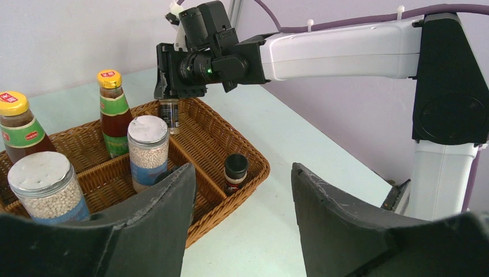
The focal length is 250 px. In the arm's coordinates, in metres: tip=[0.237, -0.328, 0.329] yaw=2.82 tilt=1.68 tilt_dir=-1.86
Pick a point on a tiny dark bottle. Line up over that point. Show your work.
Tiny dark bottle: at (236, 164)
Where the gripper would land: below the image
Error right in the image ≈ 0.037 m
Error up in the image ≈ 0.174 m
Image right, in the arm's axes = (cos(yaw), sin(yaw)) = (cos(2.82), sin(2.82)) = (-0.949, 0.316)
Image up, in the arm's axes = (-sin(yaw), cos(yaw)) = (-0.316, -0.949)
Move = error right · image right + error up · image up = 0.037 · (-0.949, 0.316) + 0.174 · (-0.316, -0.949) = (-0.090, -0.153) m
Target = tip + move = (0.237, -0.328) + (-0.090, -0.153) = (0.147, -0.481) m
Length of the move = √((-0.090)² + (-0.153)²) = 0.178 m
Lined up before the move (within 0.02 m)? 0.178 ≥ 0.02, so no
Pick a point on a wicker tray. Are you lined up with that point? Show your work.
Wicker tray: at (209, 139)
Where the gripper would land: below the image
Error right in the image ≈ -0.008 m
Error up in the image ≈ 0.322 m
Image right, in the arm's axes = (cos(yaw), sin(yaw)) = (cos(2.82), sin(2.82)) = (-0.949, 0.316)
Image up, in the arm's axes = (-sin(yaw), cos(yaw)) = (-0.316, -0.949)
Move = error right · image right + error up · image up = -0.008 · (-0.949, 0.316) + 0.322 · (-0.316, -0.949) = (-0.094, -0.308) m
Target = tip + move = (0.237, -0.328) + (-0.094, -0.308) = (0.143, -0.636) m
Length of the move = √((-0.094)² + (-0.308)²) = 0.322 m
Lined up (within 0.02 m)? 0.322 ≥ 0.02, so no
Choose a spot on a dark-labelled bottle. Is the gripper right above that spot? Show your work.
Dark-labelled bottle: at (116, 116)
Where the gripper would land: below the image
Error right in the image ≈ -0.166 m
Error up in the image ≈ 0.213 m
Image right, in the arm's axes = (cos(yaw), sin(yaw)) = (cos(2.82), sin(2.82)) = (-0.949, 0.316)
Image up, in the arm's axes = (-sin(yaw), cos(yaw)) = (-0.316, -0.949)
Move = error right · image right + error up · image up = -0.166 · (-0.949, 0.316) + 0.213 · (-0.316, -0.949) = (0.090, -0.255) m
Target = tip + move = (0.237, -0.328) + (0.090, -0.255) = (0.327, -0.583) m
Length of the move = √(0.090² + (-0.255)²) = 0.270 m
Lined up (within 0.02 m)? 0.270 ≥ 0.02, so no
